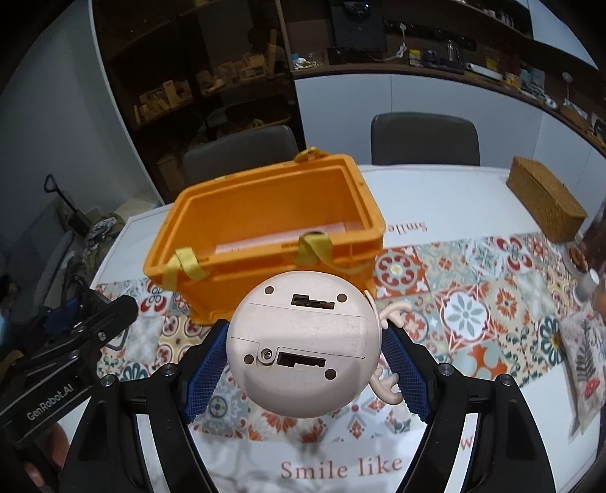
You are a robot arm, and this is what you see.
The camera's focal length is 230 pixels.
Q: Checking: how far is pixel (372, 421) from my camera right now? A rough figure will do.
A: about 0.23 m
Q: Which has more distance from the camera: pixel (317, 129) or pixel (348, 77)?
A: pixel (317, 129)
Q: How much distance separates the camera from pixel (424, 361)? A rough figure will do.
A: about 0.08 m
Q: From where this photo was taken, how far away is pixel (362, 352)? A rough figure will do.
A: about 0.09 m
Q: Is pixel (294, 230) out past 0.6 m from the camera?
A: no
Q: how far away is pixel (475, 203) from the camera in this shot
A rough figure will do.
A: about 0.44 m
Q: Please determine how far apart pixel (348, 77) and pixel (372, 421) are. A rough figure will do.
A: about 1.02 m
